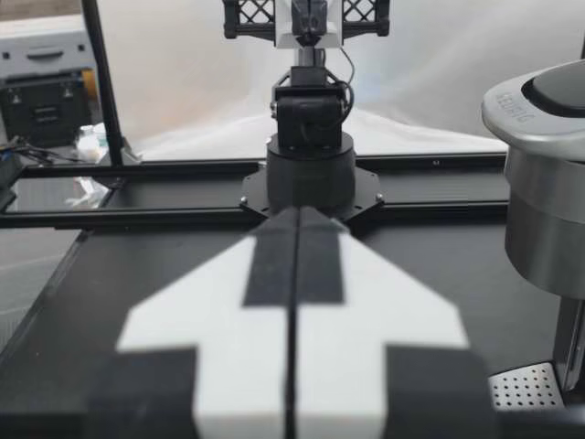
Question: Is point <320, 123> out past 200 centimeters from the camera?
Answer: No

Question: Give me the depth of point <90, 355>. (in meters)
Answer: 0.581 meters, roughly.

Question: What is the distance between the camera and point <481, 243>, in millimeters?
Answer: Roughly 760 millimeters from the viewpoint.

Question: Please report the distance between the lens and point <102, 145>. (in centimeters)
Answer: About 111.3 centimeters from the camera.

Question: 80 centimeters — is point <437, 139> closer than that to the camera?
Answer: No

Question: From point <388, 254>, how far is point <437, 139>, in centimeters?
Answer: They're about 40.0 centimeters apart.

